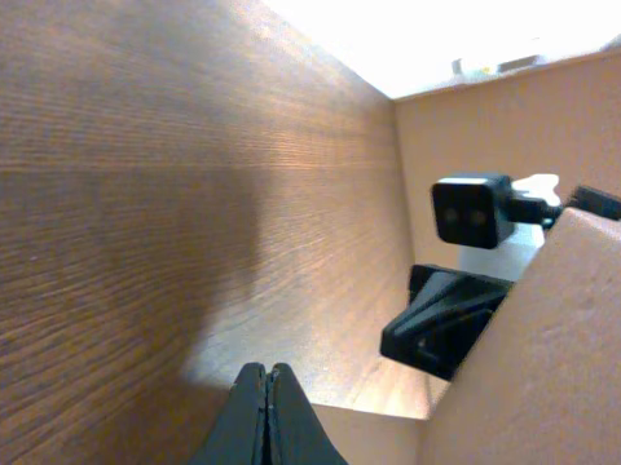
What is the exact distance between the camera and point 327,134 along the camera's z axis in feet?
1.55

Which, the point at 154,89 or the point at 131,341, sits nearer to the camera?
the point at 131,341

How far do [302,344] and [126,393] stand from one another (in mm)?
190

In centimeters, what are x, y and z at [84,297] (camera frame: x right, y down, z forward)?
(-9.5, 2.7, 16.8)

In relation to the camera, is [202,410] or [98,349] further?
[202,410]

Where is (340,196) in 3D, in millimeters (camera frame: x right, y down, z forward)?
(34, -41, 490)

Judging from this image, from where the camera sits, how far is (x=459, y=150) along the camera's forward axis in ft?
2.90

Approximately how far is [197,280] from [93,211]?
78 millimetres

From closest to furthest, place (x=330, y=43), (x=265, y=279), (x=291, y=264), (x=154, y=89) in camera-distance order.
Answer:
(x=154, y=89) < (x=265, y=279) < (x=291, y=264) < (x=330, y=43)

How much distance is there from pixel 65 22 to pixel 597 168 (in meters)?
0.91

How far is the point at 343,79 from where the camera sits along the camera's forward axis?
1.806ft

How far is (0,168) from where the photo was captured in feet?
0.46

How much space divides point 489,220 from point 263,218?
15.3 centimetres

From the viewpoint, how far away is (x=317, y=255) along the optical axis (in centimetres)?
40.9

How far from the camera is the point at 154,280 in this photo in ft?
0.68

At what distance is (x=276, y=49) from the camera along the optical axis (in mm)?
368

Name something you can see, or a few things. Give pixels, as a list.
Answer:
- lid [581, 349]

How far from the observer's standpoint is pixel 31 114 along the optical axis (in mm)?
154
